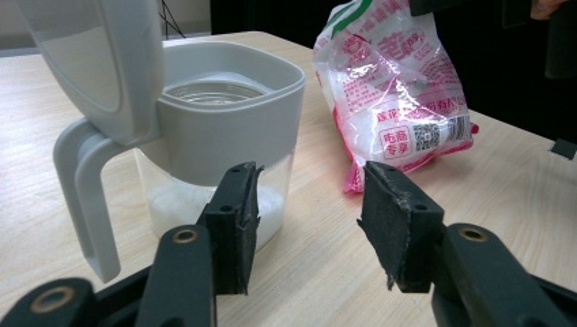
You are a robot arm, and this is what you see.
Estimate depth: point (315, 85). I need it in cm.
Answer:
42.7 centimetres
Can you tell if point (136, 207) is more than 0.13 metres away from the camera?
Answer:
Yes
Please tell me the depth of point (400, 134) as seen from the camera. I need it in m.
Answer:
0.242 metres
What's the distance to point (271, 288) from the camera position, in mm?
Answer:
166 millimetres
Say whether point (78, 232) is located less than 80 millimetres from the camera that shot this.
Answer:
No
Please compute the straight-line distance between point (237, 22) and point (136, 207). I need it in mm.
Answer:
1341 millimetres
